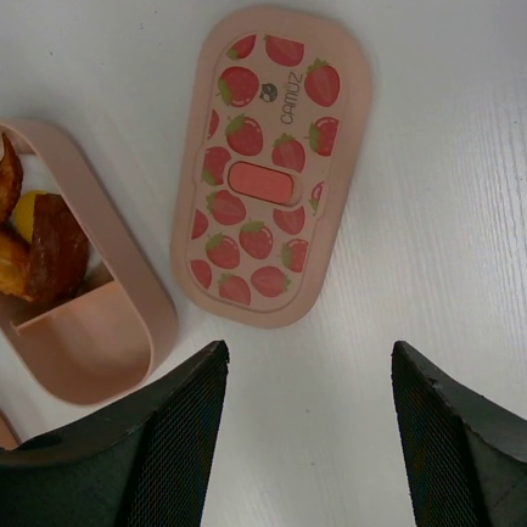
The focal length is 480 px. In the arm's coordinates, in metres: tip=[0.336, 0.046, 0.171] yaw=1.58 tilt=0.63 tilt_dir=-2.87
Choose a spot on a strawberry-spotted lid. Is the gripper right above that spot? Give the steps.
Strawberry-spotted lid: pixel (284, 85)
Spot straight below the gripper: (356, 249)
Offset right in the image ≈ -0.042 m
Offset up in the image ≈ 0.094 m
Image right, in the arm's axes = (cos(yaw), sin(yaw)) = (cos(1.58), sin(1.58)) = (-0.009, 1.000)
Image up, in the arm's axes = (-sin(yaw), cos(yaw)) = (-1.000, -0.009)
Move = offset right × image right + offset up × image up = -0.042 × (-0.009, 1.000) + 0.094 × (-1.000, -0.009) = (-0.094, -0.043) m
Target = tip + move = (0.336, 0.046) + (-0.094, -0.043) = (0.242, 0.003) m
Distance to move = √((-0.094)² + (-0.043)²) = 0.103 m
Lined up (within 0.02 m)? 0.103 ≥ 0.02, so no
